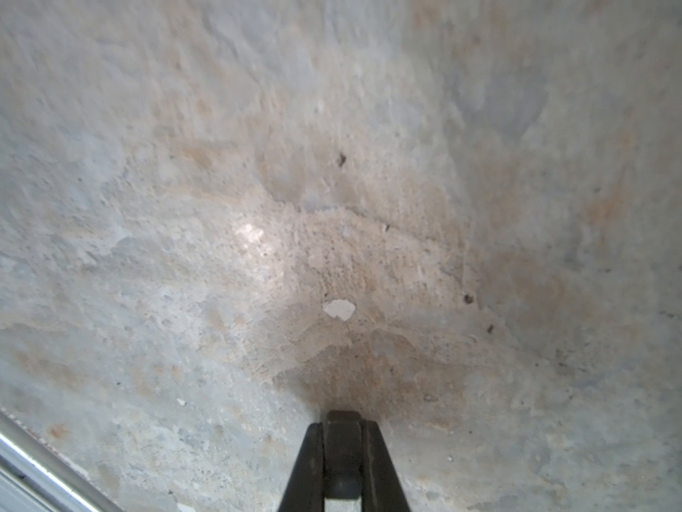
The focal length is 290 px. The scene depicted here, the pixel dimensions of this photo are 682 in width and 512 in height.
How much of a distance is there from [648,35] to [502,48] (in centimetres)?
3.1

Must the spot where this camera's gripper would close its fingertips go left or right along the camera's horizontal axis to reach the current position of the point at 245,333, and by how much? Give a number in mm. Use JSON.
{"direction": "left", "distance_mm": 31}

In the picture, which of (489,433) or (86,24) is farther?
(489,433)

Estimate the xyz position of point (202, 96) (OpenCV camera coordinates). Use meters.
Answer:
(-0.035, -0.037, 0.075)

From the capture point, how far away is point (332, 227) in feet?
0.268

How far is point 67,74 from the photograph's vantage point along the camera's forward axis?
7.6 centimetres

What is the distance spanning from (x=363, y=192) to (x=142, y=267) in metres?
0.070

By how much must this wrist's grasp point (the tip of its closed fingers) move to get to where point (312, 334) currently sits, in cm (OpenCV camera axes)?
(-0.9, -3.3, 0.0)

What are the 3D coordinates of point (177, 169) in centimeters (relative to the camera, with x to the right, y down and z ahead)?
(-4.4, -2.2, 8.0)

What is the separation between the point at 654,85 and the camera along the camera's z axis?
6.8 cm

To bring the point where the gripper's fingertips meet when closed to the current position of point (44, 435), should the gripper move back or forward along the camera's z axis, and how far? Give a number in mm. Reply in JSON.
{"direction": "forward", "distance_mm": 20}

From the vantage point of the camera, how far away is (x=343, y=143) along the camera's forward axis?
0.076 meters

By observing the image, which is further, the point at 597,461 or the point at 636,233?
the point at 597,461

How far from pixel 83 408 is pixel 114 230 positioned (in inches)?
2.77

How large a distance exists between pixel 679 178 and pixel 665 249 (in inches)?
0.69

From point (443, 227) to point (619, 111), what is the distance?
47 mm

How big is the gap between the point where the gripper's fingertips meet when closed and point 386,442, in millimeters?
20

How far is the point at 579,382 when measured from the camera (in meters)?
0.089

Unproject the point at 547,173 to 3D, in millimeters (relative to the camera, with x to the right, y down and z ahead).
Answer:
(53, -20, 74)

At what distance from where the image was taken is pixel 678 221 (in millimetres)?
75

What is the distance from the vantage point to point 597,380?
89mm

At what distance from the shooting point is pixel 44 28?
74 mm

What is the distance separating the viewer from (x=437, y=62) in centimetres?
7.0

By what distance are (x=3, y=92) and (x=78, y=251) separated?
0.132 feet
